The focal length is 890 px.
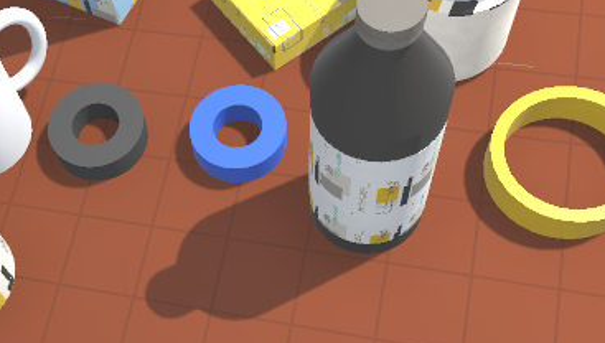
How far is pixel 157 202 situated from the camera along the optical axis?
0.573 m

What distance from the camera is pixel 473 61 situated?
1.942 feet

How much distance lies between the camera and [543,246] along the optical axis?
21.92 inches

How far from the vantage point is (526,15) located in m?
0.637

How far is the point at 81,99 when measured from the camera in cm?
58.9

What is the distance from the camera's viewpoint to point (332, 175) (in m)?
0.485

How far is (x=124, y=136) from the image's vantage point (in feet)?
1.886

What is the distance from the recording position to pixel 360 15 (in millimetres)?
401

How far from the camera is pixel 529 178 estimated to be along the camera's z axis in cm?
57.9
